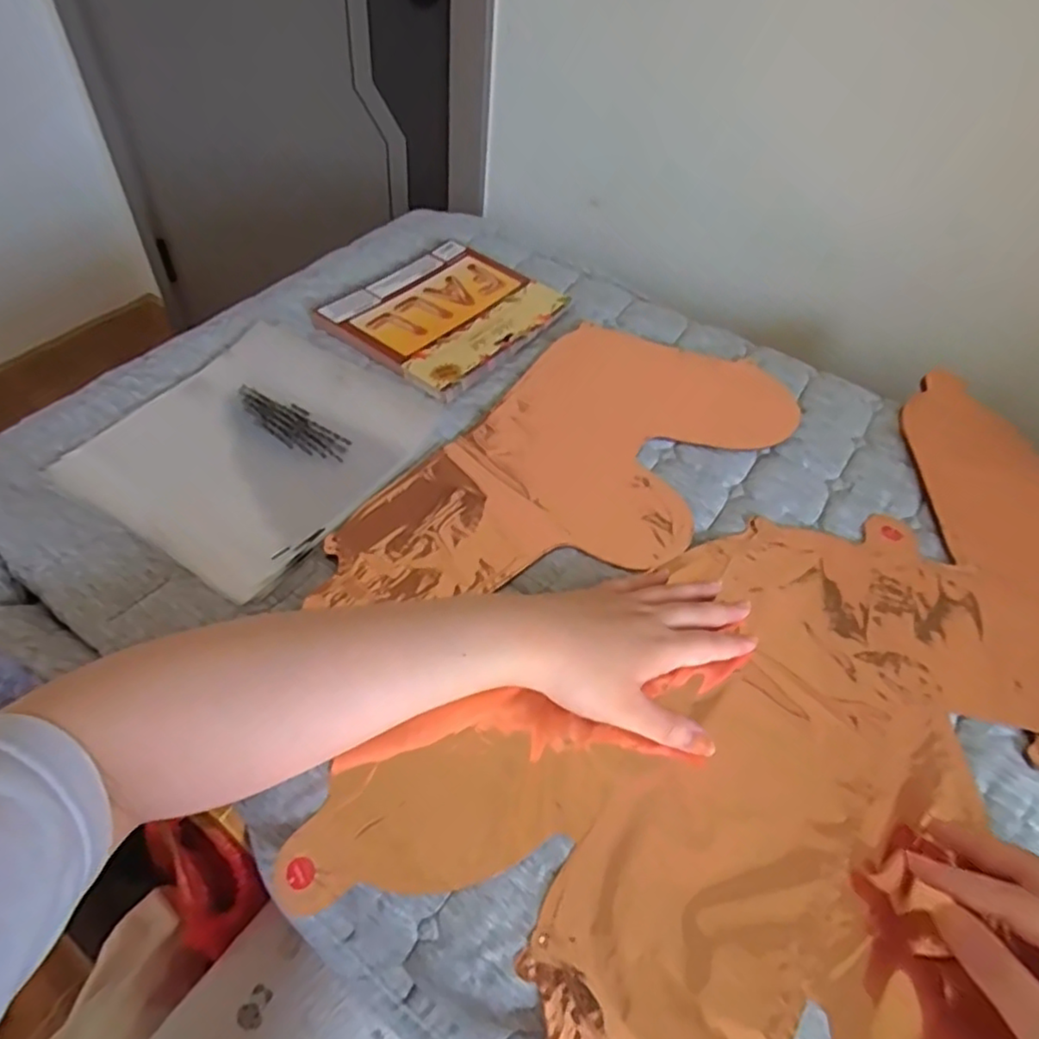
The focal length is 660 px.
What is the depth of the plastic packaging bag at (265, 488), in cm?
50.2
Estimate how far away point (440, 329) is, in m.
0.628
